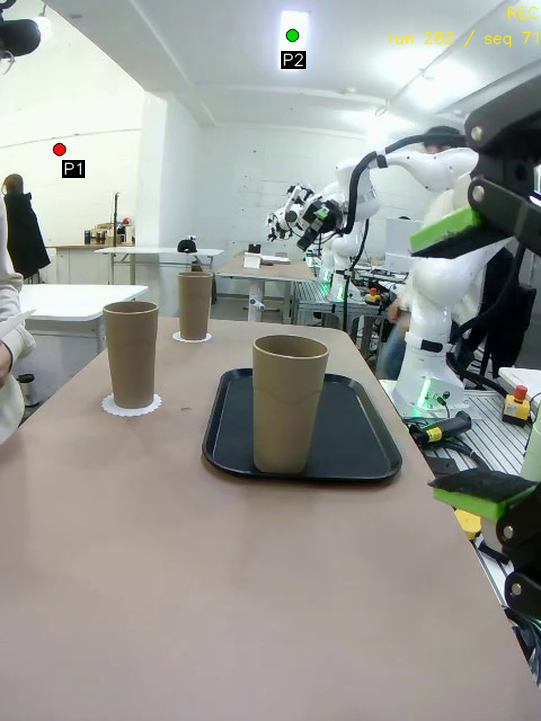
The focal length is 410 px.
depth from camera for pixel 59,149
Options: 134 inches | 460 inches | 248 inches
134 inches
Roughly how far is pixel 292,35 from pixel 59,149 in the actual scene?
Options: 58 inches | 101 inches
101 inches
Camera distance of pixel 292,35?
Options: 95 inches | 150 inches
95 inches
